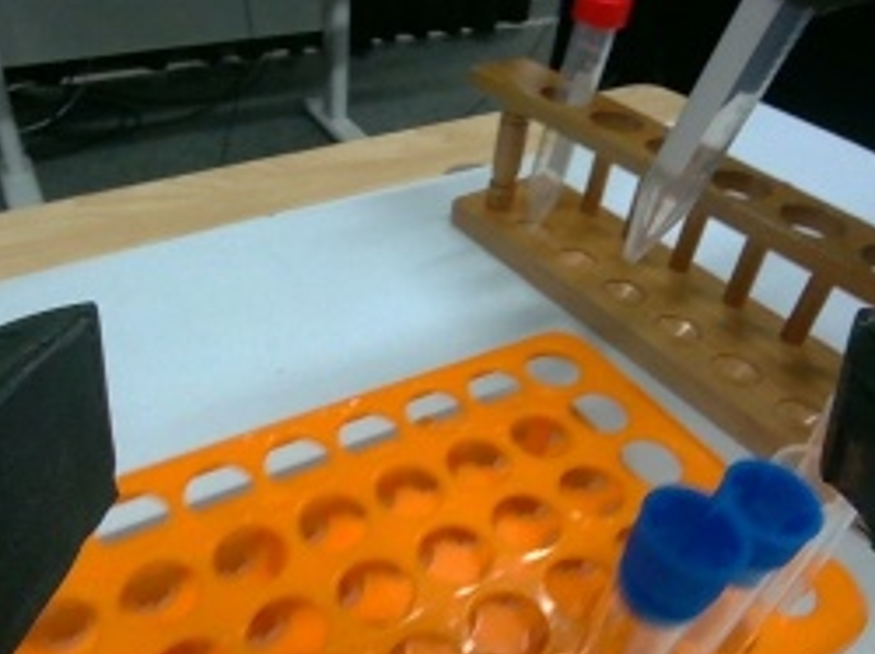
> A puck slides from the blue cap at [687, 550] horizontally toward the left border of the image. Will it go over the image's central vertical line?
yes
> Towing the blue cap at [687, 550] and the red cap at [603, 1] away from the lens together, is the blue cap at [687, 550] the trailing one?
yes
